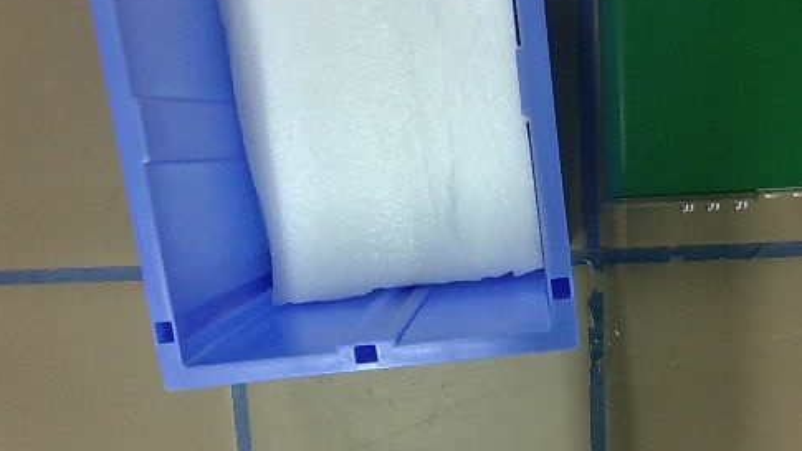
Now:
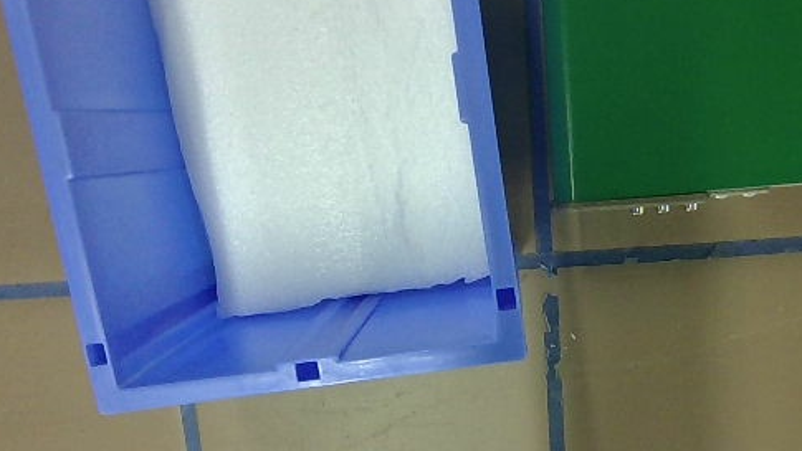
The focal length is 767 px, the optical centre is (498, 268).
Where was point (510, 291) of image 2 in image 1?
[564, 281]
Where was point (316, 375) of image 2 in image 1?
[374, 358]
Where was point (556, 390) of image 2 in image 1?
[599, 385]
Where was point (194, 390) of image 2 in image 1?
[256, 369]
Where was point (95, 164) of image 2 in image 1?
[168, 150]
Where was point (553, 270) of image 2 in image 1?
[599, 266]
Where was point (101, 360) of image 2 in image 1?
[168, 338]
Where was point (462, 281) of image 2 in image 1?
[510, 274]
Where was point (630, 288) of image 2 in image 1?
[675, 286]
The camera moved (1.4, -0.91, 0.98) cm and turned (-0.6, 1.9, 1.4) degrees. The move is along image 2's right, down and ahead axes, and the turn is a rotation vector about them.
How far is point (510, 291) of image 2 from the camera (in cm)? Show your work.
Same point in image 1: (564, 281)
Lens distortion: small
Corrected for the turn = (564, 281) rotated by (0.6, -1.9, -1.4) degrees = (539, 272)
Parallax in x = 539 - 510 = 29 px
Pixels from centre = 539 - 498 = 41 px
Depth = (focal length * move right - pixels from centre * move ahead) / parallax = (767 * 1.4 - 41 * 0.98) / 29 = (1073.8 - 40.18) / 29 = 1033.62 / 29 = 35.6 cm
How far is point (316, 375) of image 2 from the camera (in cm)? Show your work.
Same point in image 1: (374, 358)
Lens distortion: small
Corrected for the turn = (374, 358) rotated by (0.6, -1.9, -1.4) degrees = (350, 354)
Parallax in x = 350 - 316 = 34 px
Pixels from centre = 350 - 498 = -148 px
Depth = (focal length * move right - pixels from centre * move ahead) / parallax = (767 * 1.4 - (-148) * 0.98) / 34 = (1073.8 - (-145.04)) / 34 = 1218.84 / 34 = 35.8 cm
